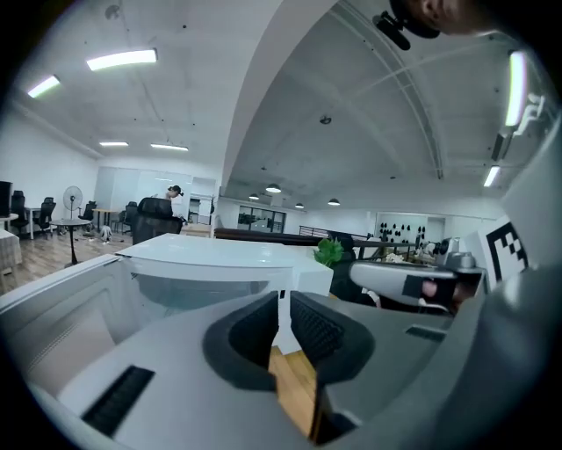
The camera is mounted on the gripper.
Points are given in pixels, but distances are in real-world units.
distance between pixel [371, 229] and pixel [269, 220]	4.04 m
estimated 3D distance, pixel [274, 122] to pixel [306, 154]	1.21 m
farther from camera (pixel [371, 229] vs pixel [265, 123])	pixel [371, 229]
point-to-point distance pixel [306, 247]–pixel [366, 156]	3.21 m
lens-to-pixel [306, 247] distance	0.94 m
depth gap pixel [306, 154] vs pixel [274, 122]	0.94 m
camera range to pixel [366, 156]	2.72 m
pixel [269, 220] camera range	5.24 m
